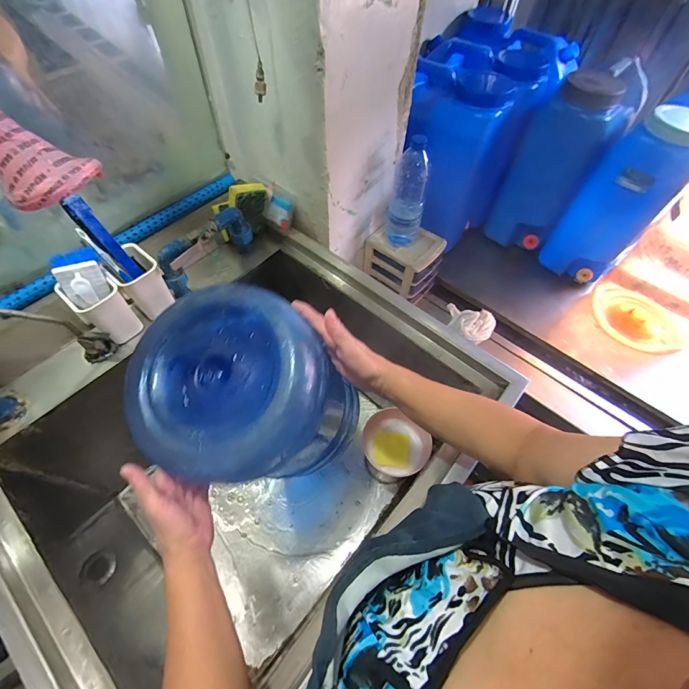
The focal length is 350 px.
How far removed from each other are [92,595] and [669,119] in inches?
63.32

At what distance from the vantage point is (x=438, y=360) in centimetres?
64.4

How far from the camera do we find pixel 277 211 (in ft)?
2.452

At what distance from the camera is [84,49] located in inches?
69.35

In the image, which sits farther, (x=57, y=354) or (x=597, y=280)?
(x=597, y=280)

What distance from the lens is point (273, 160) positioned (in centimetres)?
69.3

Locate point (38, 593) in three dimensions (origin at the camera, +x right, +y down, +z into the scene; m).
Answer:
(-0.388, 0.316, 0.444)

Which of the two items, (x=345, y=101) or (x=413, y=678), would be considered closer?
(x=413, y=678)

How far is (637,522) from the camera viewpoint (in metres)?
0.207

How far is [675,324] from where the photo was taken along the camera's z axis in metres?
1.011

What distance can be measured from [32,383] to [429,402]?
0.667m

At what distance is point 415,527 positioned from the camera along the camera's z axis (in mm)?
299

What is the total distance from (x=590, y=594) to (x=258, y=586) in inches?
30.66

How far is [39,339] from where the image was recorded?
2.064 ft

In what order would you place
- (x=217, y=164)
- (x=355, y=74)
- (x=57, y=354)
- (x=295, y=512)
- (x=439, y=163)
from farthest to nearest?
(x=439, y=163)
(x=295, y=512)
(x=217, y=164)
(x=57, y=354)
(x=355, y=74)

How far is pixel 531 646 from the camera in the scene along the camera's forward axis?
189 millimetres

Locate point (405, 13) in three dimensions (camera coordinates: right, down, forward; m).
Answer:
(0.095, -0.518, 0.546)

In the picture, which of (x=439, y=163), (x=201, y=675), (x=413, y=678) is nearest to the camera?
(x=413, y=678)

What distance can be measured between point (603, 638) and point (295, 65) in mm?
686

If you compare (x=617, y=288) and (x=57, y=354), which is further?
(x=617, y=288)

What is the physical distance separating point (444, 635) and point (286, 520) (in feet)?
2.315

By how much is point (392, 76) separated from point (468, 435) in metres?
0.620

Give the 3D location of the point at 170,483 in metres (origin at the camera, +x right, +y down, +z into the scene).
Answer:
(-0.221, 0.177, 0.445)
